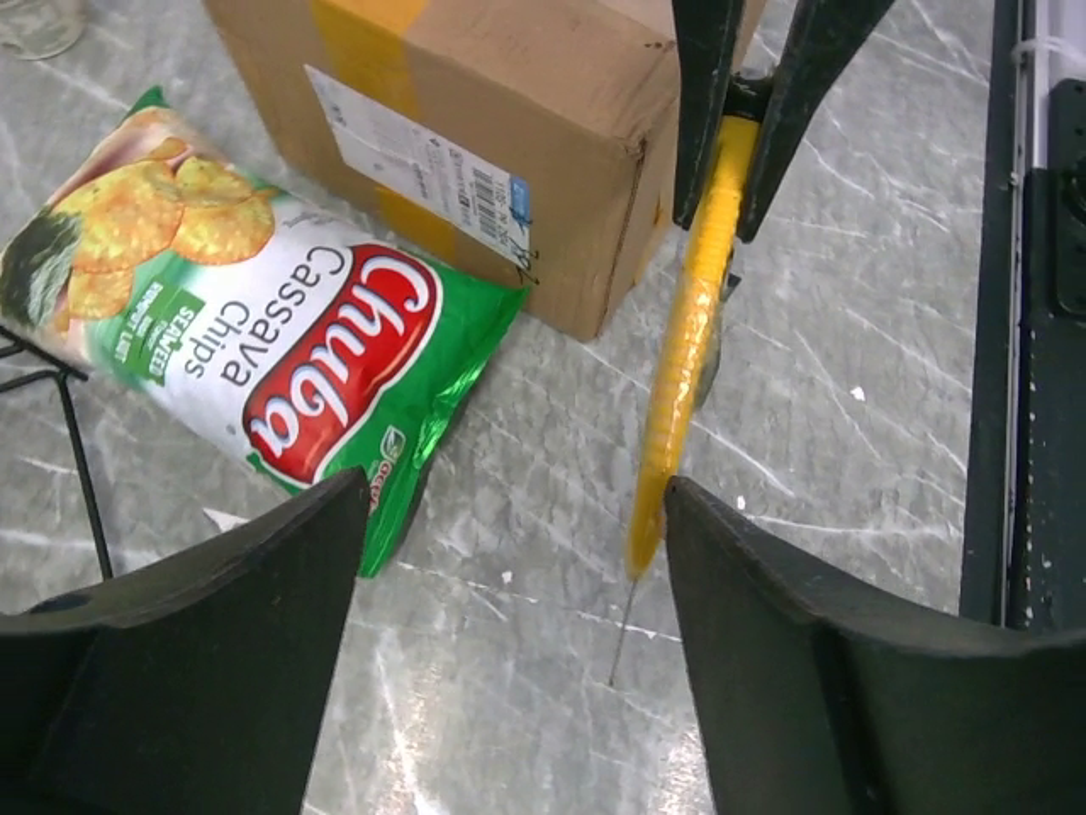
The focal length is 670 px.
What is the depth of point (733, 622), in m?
0.096
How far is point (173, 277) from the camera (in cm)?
32.3
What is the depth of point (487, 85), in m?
0.255
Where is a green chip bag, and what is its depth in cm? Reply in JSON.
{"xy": [318, 348], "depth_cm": 32.3}
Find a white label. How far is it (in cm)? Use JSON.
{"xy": [391, 148], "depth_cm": 34.2}
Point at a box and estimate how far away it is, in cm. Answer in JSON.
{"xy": [503, 128], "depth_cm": 27.3}
